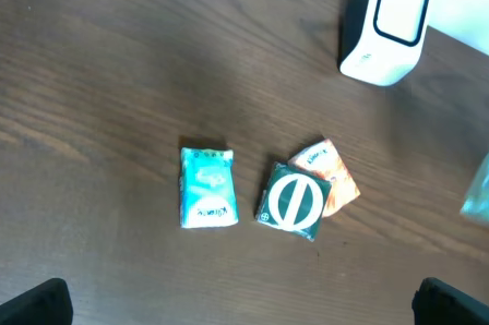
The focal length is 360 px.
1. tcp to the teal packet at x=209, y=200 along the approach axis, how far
Estimated 0.215 m.
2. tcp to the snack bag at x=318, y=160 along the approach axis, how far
Estimated 0.285 m.
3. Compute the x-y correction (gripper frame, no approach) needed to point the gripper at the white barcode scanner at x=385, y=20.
You'd move 0.172 m right and 0.052 m up.
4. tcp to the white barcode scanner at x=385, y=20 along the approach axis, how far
Estimated 0.383 m.
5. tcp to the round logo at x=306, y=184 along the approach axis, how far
Estimated 0.248 m.
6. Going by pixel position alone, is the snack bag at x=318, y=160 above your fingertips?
Yes.
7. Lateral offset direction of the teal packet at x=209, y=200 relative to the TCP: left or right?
Left, as far as I can tell.
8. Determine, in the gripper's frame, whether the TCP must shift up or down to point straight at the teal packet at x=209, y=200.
Move the gripper down.
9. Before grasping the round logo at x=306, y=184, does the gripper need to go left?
No.
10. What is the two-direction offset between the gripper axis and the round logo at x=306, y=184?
Move 0.067 m right and 0.096 m down.
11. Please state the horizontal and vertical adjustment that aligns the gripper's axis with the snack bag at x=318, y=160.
Go 0.085 m right and 0.086 m down.
